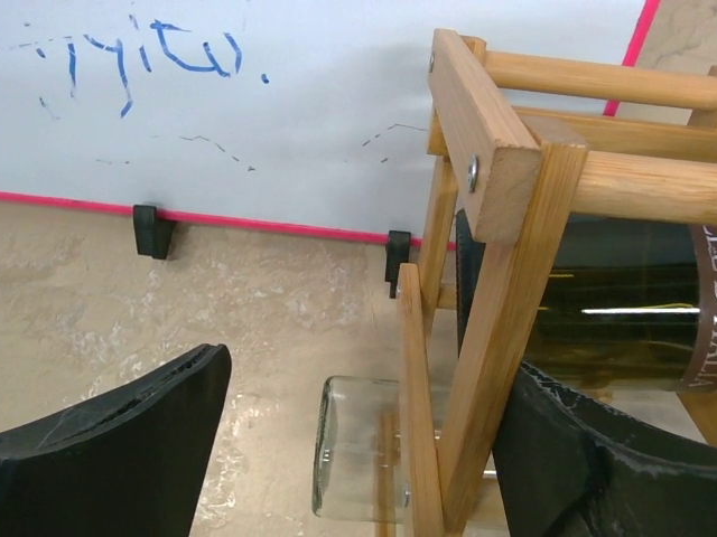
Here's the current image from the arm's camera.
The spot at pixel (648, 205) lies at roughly 7.8cm from the camera.
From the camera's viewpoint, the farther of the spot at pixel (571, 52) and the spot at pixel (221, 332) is the spot at pixel (221, 332).
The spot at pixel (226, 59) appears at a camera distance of 23.8cm.
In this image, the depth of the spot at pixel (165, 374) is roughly 11.4cm.
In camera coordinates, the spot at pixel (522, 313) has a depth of 9.0cm.
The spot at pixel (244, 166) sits 27.2cm from the camera.
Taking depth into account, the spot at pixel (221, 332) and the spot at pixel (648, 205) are 27.4cm apart.
